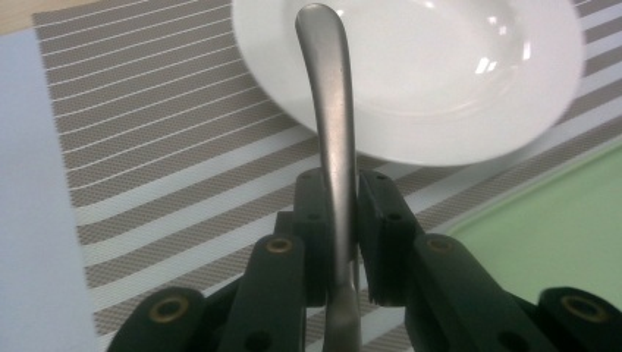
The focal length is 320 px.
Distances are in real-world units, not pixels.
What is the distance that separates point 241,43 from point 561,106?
0.178 m

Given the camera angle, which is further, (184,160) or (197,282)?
(184,160)

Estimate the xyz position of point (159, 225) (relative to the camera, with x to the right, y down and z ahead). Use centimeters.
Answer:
(-8.1, 2.6, 17.0)

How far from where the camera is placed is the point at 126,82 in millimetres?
202

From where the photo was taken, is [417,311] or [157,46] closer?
[417,311]

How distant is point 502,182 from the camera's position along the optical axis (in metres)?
0.190

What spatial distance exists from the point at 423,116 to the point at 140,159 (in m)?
0.169

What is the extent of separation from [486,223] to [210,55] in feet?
0.656

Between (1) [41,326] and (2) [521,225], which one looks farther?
(2) [521,225]

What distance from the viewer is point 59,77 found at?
200 millimetres

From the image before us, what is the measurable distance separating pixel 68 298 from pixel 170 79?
13.5cm

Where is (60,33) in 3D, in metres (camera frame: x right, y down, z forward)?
(-0.168, -0.096, 0.212)

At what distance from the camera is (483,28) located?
0.218 m

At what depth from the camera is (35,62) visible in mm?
204

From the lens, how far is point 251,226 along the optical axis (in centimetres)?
17.2

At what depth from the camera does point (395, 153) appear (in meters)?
0.158

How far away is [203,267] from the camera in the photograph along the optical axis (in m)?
0.162

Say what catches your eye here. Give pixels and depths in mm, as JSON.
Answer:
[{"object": "white plate", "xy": [456, 66], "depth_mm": 211}, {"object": "metal utensil handle", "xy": [330, 96], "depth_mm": 99}]
